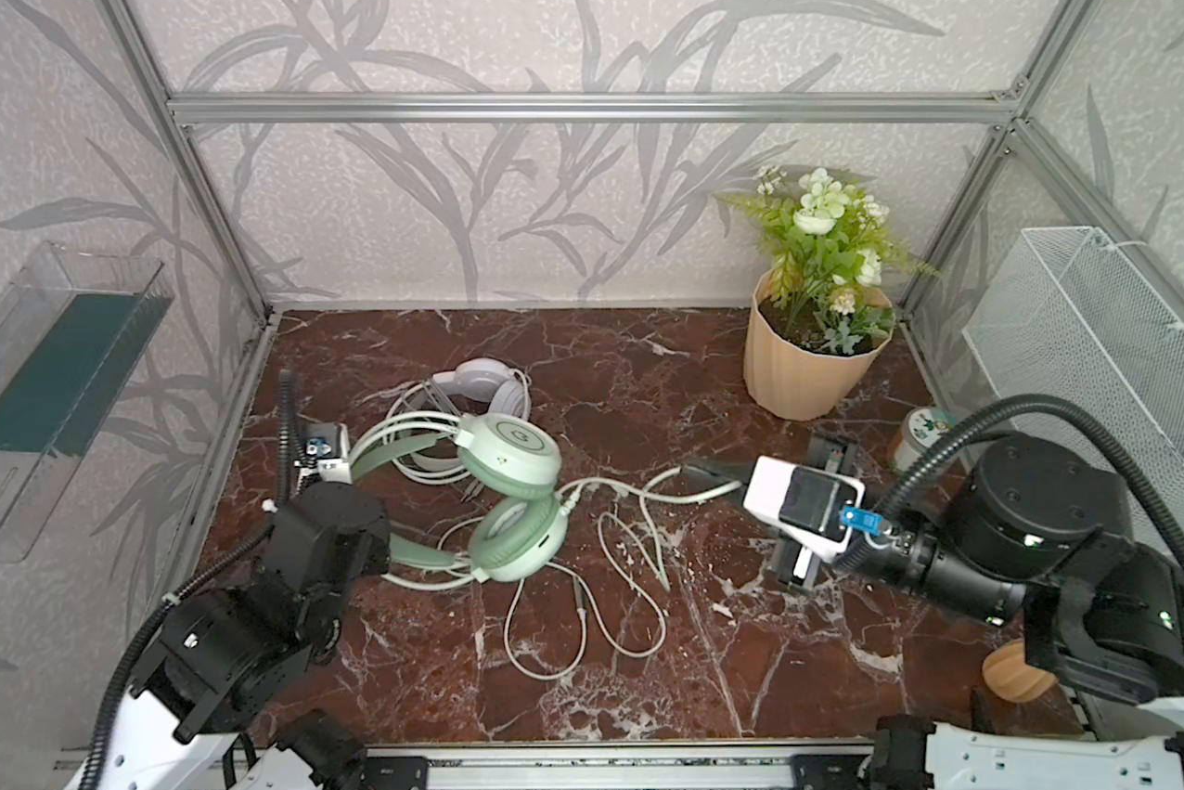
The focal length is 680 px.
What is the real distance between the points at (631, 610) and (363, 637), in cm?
34.5
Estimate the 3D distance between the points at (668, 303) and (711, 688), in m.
0.675
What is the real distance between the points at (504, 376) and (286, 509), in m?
0.570
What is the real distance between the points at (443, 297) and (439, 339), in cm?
10.9
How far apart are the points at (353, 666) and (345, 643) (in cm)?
2.9
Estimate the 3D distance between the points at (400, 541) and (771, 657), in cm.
48.8
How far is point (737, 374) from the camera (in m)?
1.136
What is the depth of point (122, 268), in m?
0.887
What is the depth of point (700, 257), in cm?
120.8
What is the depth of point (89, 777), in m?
0.408
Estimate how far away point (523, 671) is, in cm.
83.7
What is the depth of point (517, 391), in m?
0.998
